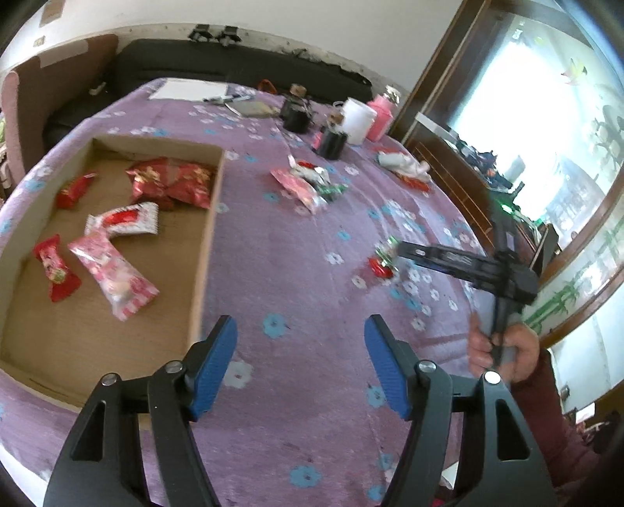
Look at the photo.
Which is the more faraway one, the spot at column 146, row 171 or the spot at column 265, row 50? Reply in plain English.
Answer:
The spot at column 265, row 50, by depth.
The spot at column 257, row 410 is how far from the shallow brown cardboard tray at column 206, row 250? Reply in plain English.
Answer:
Looks like 126 mm.
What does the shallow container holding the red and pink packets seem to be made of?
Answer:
It seems to be made of brown cardboard.
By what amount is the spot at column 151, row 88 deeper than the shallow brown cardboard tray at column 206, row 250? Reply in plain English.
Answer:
About 257 mm further away.
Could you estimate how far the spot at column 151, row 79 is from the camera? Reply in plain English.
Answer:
Estimated at 954 mm.
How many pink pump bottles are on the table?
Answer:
One pink bottle.
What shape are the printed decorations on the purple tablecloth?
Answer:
They are flower-shaped.
